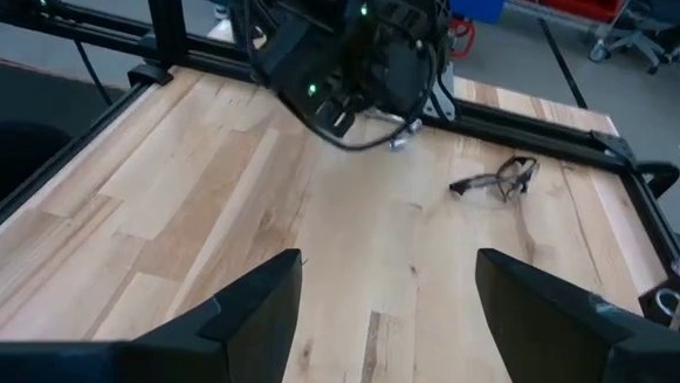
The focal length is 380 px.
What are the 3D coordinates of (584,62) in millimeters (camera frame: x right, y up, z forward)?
(1982, 1043, 2994)

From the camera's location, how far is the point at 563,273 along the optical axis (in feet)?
1.408

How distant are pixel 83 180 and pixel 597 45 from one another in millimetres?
3805

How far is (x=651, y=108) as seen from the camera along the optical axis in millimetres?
2628

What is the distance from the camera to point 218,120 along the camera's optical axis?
0.524 m

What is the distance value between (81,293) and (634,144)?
2822 millimetres

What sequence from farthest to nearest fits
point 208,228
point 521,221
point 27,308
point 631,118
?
point 631,118 > point 521,221 > point 208,228 > point 27,308

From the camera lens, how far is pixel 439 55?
496 mm

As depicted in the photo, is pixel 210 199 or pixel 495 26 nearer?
pixel 210 199

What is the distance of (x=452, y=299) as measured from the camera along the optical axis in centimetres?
38.4

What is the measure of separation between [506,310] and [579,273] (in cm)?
42.7

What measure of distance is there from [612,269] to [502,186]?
16.4 cm

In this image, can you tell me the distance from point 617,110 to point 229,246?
2990mm

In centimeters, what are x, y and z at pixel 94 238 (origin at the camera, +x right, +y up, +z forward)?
(-23.8, -4.5, 37.3)

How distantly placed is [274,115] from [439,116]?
249 mm

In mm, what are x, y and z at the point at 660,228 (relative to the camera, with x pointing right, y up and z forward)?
(429, -50, 486)

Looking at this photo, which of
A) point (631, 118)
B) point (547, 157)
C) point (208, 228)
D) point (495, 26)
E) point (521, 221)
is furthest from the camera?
point (495, 26)

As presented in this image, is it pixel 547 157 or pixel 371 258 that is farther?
pixel 547 157

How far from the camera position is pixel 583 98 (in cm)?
254.1

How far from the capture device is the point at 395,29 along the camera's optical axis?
397 millimetres

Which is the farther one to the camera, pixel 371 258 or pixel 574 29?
pixel 574 29

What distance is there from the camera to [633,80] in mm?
2921

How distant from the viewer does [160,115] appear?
51.1cm
